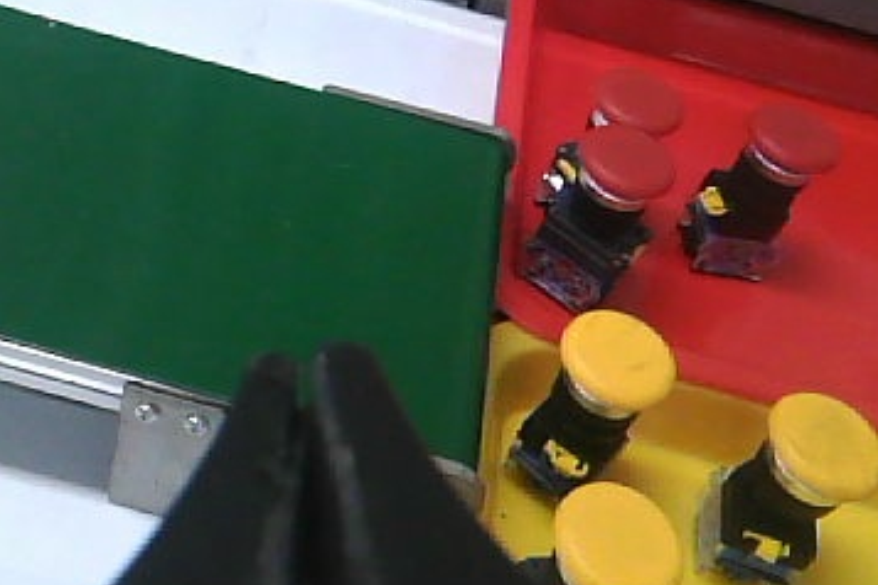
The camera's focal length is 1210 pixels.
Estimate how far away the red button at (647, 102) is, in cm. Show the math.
True size ≈ 3.5 cm
Edge pixels: (596, 90), (682, 111)
Size in the image = √((682 - 596)² + (111 - 90)²) = 89 px
Depth = focal length · true size / size in the image = 1210 · 3.5 / 89 = 47.6 cm
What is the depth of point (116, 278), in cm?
39.2
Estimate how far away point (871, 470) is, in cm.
38.2
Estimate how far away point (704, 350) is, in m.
0.503
